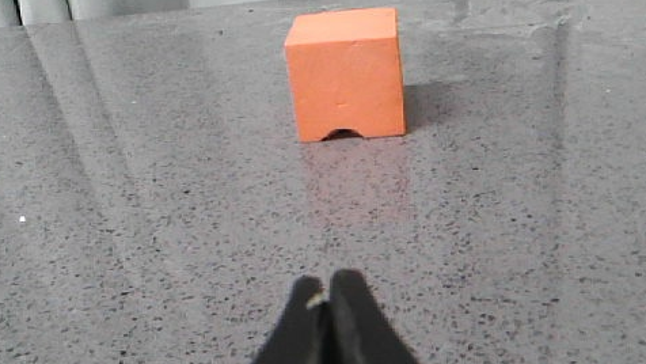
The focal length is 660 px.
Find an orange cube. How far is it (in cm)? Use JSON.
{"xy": [346, 72], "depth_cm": 35.5}
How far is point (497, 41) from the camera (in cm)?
50.7
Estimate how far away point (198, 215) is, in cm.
32.1
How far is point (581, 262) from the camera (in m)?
0.250
